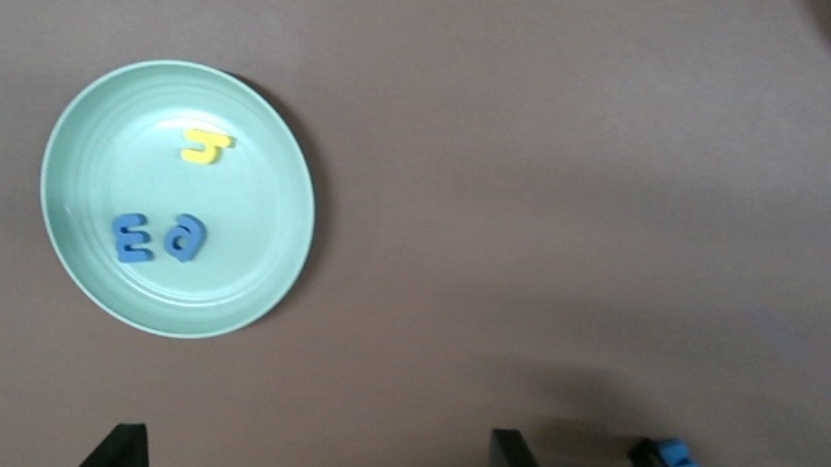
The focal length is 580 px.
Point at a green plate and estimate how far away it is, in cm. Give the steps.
Location: (166, 142)
Endpoints: (77, 98), (278, 299)
Apparent size = √((278 − 77)² + (299 − 98)²) = 284 px
Real size ≈ 19.8 cm
Distance from the camera = focal length × real size ÷ apparent size = 580 × 19.8 ÷ 284 = 40.4 cm
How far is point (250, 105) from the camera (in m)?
0.400
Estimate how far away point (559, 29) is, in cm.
38.7
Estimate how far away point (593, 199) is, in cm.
41.0
